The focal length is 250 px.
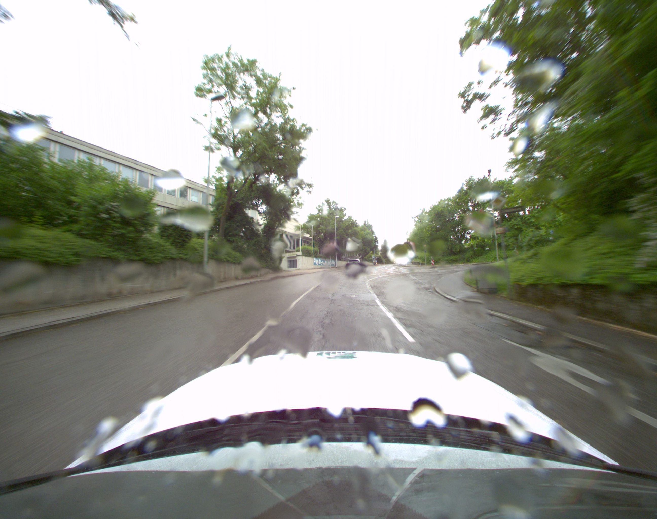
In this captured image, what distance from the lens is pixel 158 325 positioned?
5796 mm

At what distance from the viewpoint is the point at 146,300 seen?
8748 millimetres

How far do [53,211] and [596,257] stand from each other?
79.4 ft

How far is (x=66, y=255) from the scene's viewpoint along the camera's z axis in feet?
25.1

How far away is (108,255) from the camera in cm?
899

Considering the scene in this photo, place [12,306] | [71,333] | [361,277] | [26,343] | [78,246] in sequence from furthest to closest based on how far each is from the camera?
[361,277] > [78,246] > [12,306] > [71,333] > [26,343]

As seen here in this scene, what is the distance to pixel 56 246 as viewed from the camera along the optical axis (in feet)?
25.1

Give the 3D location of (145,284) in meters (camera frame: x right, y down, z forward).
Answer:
(-8.16, 1.14, 10.72)

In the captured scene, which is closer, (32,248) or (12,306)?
(12,306)

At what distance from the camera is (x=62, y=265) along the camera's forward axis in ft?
24.8

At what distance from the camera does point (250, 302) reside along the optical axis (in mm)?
8969

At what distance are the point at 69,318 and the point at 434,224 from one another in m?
51.1

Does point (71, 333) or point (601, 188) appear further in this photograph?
point (601, 188)

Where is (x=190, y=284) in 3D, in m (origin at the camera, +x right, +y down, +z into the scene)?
(-7.91, 1.47, 13.64)

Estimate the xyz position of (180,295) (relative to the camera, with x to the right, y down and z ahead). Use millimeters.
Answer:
(-6150, 1492, 9921)

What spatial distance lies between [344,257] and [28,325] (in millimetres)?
67001

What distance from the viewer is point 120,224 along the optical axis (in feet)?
32.3

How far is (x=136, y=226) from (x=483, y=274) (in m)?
14.1

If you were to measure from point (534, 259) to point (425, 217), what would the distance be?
5590 cm

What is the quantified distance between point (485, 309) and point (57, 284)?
13085mm

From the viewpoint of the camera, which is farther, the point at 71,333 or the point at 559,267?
the point at 559,267

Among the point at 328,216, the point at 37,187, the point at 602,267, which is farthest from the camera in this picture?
the point at 328,216

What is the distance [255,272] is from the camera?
890 inches
